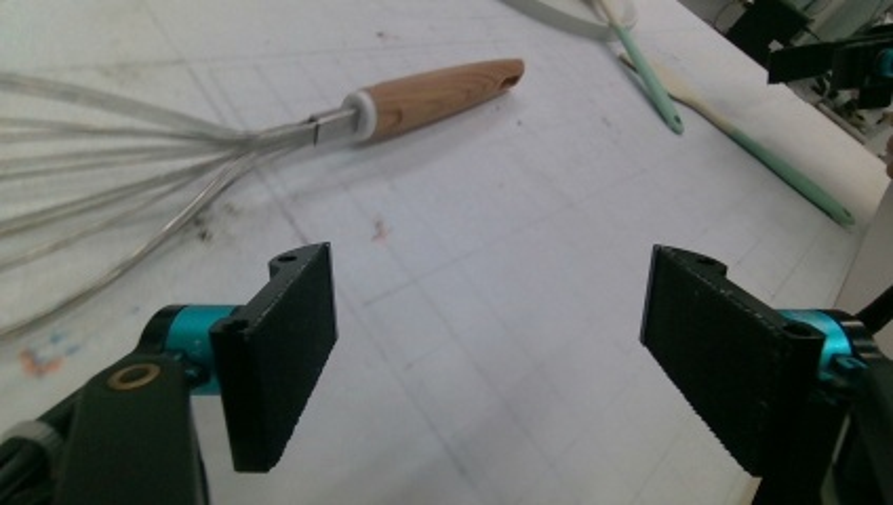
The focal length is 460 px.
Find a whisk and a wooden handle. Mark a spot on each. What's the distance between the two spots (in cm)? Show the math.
Whisk: pixel (165, 137), depth: about 15.5 cm
Wooden handle: pixel (418, 99), depth: about 19.3 cm
Offset in the image plane: about 8.8 cm
Depth offset = 19.3 - 15.5 = 3.8 cm
Distance = sqrt(offset in the image plane^2 + depth offset^2) = sqrt(8.8^2 + 3.8^2) = 9.6 cm
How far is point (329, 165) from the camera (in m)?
0.176
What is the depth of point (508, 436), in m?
0.138
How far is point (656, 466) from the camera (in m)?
0.152
